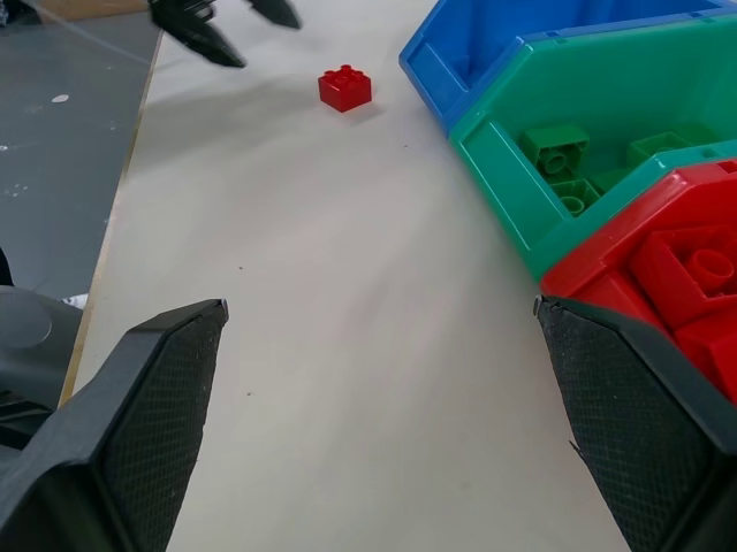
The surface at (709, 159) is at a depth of 168 mm.
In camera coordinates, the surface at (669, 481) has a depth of 61 mm.
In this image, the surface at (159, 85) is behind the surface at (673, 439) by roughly 350 mm.
